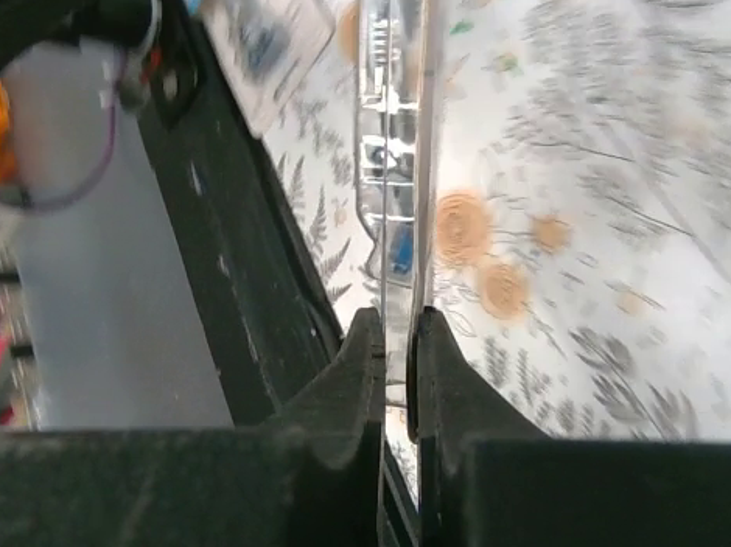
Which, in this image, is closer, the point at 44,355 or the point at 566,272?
the point at 566,272

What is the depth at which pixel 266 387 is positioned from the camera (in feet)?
1.457

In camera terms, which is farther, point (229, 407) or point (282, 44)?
point (229, 407)

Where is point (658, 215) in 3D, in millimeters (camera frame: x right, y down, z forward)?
(123, -24, 246)

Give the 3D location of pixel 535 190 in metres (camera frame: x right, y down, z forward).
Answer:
(0.082, -0.040, 0.287)

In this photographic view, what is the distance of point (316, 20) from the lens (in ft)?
1.305

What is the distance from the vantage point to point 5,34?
0.643ft

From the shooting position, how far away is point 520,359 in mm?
296

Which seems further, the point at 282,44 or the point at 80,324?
the point at 80,324

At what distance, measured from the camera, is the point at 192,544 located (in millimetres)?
31

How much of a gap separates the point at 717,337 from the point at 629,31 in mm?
135

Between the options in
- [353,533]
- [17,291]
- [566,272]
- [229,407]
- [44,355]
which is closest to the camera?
[353,533]

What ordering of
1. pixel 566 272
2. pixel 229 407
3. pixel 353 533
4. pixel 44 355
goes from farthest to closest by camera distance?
pixel 44 355 → pixel 229 407 → pixel 566 272 → pixel 353 533

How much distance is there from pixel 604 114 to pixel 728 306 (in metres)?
0.097

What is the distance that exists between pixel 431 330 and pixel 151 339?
1.609 feet

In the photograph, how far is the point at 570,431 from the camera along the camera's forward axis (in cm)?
27.8

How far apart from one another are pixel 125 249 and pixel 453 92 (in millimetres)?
406

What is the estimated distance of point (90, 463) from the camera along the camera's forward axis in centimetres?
3.4

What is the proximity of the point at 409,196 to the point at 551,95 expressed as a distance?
183 millimetres

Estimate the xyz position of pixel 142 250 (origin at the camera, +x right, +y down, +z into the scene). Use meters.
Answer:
(-0.206, -0.021, 0.583)

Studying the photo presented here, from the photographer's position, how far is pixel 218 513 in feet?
0.105

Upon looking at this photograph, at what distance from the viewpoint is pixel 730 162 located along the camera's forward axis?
22.6 centimetres

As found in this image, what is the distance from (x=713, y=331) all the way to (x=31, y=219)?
0.802 meters
